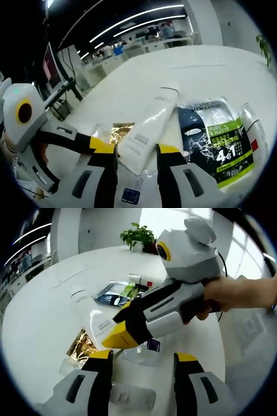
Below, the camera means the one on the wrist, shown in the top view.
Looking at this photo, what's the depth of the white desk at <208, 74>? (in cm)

20.7 cm

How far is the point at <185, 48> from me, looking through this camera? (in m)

0.567 m

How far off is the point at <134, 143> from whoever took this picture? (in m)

0.125 m

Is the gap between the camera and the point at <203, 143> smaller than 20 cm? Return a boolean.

True

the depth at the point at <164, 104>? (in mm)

150 mm

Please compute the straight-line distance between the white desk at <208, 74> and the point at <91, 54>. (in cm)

517.0 cm

